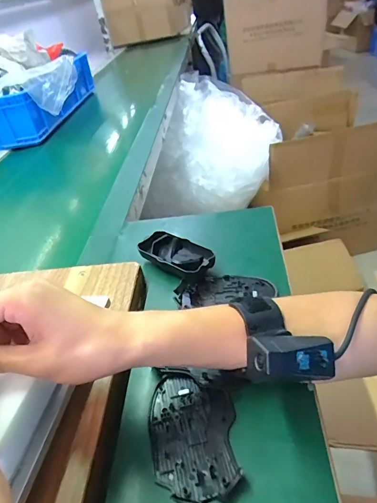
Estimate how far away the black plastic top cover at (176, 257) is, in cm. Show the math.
Endpoints: (143, 240), (207, 270)
Physical span: about 9.6 cm
Apparent span = sqrt((207 - 143)^2 + (270 - 240)^2) = 71 px
Focal length: about 370 px
Depth = focal length * physical span / apparent span = 370 * 9.6 / 71 = 50.0 cm
